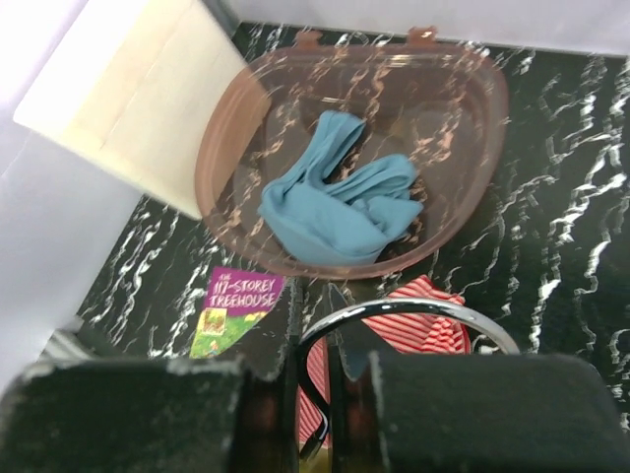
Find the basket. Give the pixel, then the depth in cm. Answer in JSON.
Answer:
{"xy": [472, 149], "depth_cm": 55.4}

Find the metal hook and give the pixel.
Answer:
[413,305]

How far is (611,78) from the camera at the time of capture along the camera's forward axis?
0.52 m

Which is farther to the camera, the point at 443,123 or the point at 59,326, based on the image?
the point at 59,326

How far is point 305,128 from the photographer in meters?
0.68

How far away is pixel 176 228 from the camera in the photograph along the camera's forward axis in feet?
2.33

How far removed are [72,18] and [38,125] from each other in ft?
0.73

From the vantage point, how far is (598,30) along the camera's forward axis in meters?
0.51

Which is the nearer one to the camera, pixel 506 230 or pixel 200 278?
pixel 506 230

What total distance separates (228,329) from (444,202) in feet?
1.17

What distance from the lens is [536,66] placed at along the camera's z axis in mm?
562

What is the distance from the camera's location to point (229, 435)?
41 millimetres

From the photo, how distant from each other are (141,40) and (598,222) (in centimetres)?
61.5

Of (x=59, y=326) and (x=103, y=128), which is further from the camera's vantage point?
(x=59, y=326)

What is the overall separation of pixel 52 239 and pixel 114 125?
0.31m

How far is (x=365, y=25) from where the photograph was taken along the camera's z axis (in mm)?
692

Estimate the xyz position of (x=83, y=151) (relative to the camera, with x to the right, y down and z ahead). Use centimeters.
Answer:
(-30.2, -11.5, 48.9)

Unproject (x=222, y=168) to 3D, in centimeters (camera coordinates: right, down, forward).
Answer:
(-16.2, -12.1, 65.0)

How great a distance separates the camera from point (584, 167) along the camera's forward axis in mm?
494
